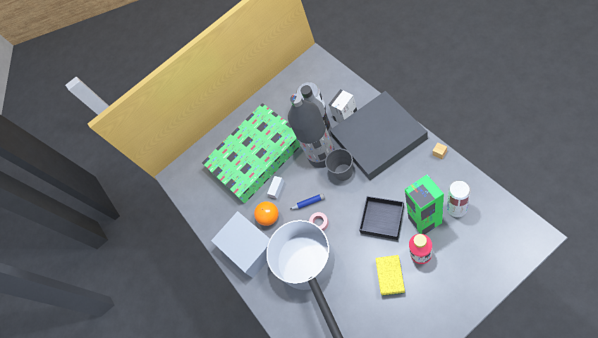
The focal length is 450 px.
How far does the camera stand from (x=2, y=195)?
197.6cm

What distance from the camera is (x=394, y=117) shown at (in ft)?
4.42

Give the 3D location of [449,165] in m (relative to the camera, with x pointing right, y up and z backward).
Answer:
(0.426, 0.009, -1.286)

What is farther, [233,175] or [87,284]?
[87,284]

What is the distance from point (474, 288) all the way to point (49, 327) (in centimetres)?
229.1

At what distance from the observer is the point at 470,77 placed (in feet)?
8.09

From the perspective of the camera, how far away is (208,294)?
7.550 feet

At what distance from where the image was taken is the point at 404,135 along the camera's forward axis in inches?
51.78

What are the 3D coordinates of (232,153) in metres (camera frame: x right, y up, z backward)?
(-0.210, 0.050, -1.432)

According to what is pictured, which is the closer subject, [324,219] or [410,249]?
[410,249]

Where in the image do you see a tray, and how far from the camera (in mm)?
[381,217], 1267 mm

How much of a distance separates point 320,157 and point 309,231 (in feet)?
0.71

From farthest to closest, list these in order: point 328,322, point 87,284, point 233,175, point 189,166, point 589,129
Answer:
point 87,284
point 589,129
point 189,166
point 233,175
point 328,322

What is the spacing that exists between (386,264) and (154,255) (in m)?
1.67

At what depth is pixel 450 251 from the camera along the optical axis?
3.884ft

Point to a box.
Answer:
(243,244)

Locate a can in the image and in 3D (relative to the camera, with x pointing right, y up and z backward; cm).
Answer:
[458, 198], at (38.8, -7.1, -110.4)

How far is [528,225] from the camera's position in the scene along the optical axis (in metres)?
1.16

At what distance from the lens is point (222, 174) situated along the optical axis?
1406 millimetres

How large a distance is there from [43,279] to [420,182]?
1746mm
